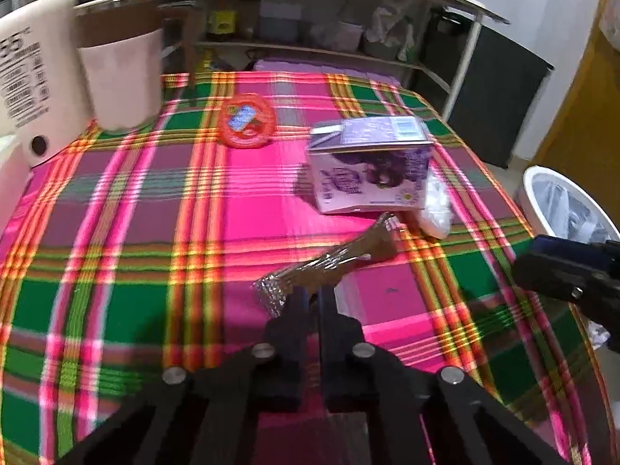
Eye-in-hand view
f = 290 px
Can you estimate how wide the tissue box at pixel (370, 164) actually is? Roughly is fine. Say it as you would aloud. seven centimetres
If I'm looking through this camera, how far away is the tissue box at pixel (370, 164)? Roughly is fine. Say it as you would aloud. sixteen centimetres
